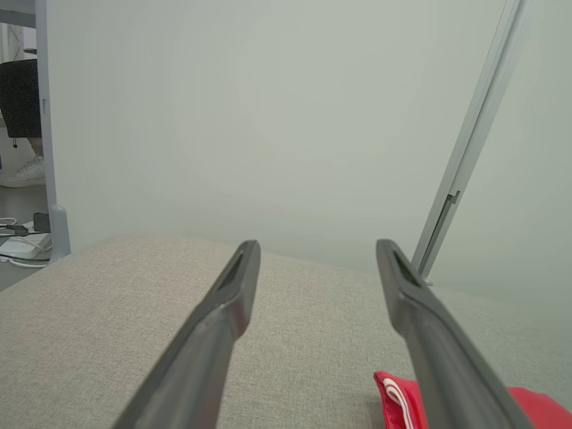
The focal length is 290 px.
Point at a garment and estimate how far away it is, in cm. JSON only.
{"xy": [16, 73], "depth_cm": 119.8}
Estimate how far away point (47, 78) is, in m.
0.616
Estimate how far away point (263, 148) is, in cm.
68.2
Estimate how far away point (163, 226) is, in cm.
74.1
